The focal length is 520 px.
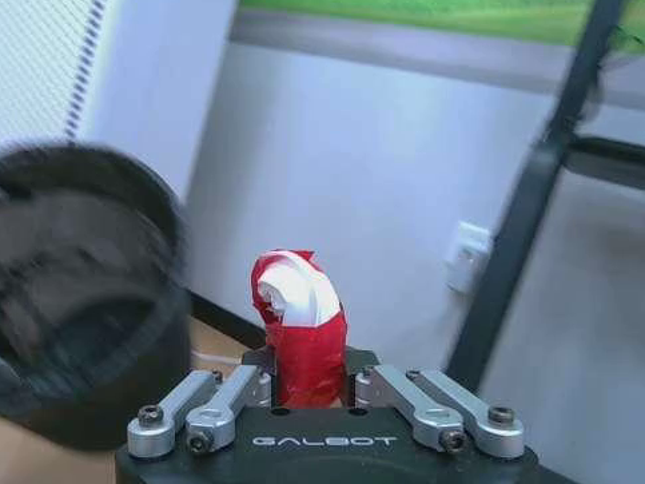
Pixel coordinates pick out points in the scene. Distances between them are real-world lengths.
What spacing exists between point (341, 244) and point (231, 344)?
0.353 meters

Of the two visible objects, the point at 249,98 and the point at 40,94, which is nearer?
the point at 40,94

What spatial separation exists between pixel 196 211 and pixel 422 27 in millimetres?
675

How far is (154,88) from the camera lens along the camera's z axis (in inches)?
33.64

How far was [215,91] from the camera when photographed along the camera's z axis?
1276mm

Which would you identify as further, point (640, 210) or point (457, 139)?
point (457, 139)

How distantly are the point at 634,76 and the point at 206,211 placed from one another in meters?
0.921

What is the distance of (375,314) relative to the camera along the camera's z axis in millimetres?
1087

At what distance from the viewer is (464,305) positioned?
1.003m

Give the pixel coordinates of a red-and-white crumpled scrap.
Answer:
(299, 317)

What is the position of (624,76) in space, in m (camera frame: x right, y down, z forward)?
(0.491, -0.270, 0.887)

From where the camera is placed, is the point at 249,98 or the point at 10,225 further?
the point at 249,98

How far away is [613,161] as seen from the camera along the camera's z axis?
25.85 inches

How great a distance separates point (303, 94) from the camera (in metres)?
1.165

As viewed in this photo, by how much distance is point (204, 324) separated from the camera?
1.282 meters

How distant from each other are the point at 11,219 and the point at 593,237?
2.831ft

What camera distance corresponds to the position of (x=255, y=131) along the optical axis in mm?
1227

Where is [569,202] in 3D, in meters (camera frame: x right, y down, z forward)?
(0.420, -0.067, 0.923)
